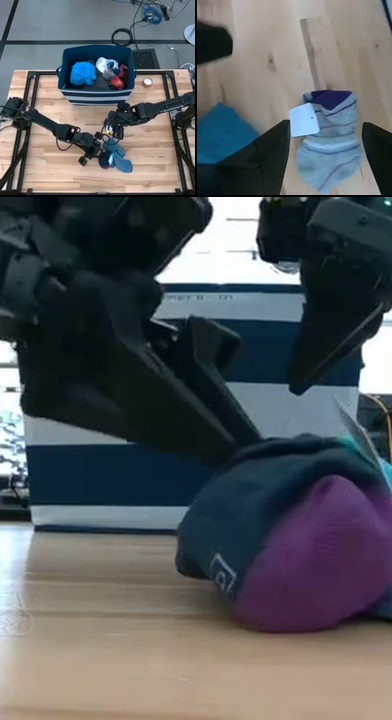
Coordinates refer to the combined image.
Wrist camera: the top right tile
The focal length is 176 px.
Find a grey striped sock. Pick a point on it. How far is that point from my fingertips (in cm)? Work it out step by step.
Where the fingertips would meet: at (328, 128), depth ≈ 10.9 cm
Grey striped sock: at (329, 141), depth ≈ 19.8 cm
Ahead = object depth - fingertip depth = 19.8 - 10.9 = 8.9 cm
Right of the fingertips ≈ 1.0 cm
Down from the fingertips ≈ 3.0 cm
Straight-line distance = sqrt(ahead^2 + right^2 + down^2) = sqrt(8.9^2 + 1.0^2 + 3.0^2) = 9.4 cm
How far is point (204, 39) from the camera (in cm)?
10.4
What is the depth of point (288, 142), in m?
0.096
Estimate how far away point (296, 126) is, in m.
0.217
